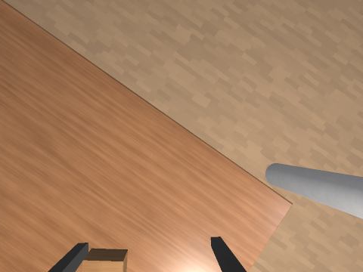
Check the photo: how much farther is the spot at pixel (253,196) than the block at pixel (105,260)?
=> 4.9 centimetres
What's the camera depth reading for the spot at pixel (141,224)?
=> 32.9 centimetres
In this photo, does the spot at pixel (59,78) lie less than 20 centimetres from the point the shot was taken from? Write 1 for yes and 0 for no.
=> 0
